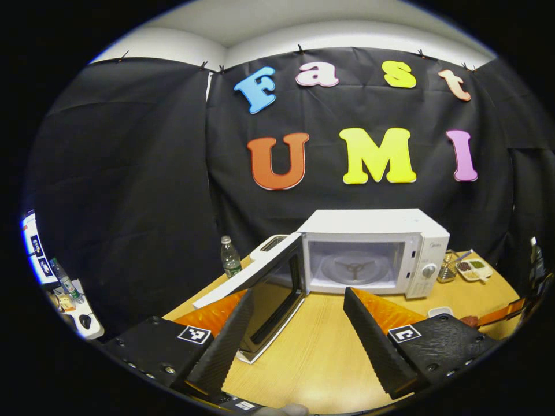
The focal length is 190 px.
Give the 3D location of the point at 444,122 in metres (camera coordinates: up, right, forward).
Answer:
(0.490, 0.779, 0.517)

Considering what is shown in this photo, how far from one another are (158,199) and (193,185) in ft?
0.646

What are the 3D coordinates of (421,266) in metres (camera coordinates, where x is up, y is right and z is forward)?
(-0.163, 0.344, 0.328)

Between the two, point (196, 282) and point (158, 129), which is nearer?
point (158, 129)

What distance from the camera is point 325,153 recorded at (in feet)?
2.532

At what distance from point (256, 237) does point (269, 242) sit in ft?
1.054

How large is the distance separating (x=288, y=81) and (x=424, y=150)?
78.1 centimetres

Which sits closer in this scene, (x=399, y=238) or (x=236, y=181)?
(x=399, y=238)

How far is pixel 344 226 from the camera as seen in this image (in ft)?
1.500

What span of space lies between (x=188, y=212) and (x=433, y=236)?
0.961 m

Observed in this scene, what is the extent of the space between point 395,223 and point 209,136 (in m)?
0.936

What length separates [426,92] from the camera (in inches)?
20.24

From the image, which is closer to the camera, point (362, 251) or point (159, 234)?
point (362, 251)

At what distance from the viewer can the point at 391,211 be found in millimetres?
547

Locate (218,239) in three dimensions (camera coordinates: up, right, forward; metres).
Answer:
(-0.188, -0.319, 0.946)

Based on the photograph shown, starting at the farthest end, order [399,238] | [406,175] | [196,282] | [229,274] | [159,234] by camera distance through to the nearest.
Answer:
[196,282] > [159,234] > [406,175] > [229,274] > [399,238]

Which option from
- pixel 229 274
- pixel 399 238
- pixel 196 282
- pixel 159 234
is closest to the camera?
pixel 399 238

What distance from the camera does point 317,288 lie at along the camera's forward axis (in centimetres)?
51.1

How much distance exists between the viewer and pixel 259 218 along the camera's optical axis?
891 mm

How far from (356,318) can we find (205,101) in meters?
1.132

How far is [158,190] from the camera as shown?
2.433ft

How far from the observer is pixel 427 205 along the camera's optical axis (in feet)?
2.058

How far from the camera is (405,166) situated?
25.81 inches
